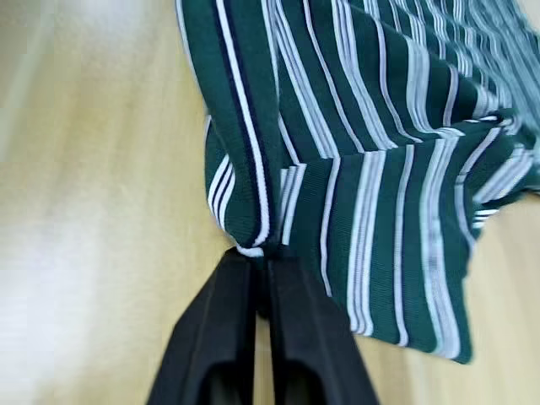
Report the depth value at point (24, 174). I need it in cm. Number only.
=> 9.0
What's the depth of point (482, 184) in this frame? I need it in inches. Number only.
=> 6.3
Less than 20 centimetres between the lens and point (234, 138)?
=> yes
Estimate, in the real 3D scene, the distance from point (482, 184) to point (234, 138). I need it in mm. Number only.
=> 159
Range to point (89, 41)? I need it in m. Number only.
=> 0.110
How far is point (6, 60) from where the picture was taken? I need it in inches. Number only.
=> 3.8
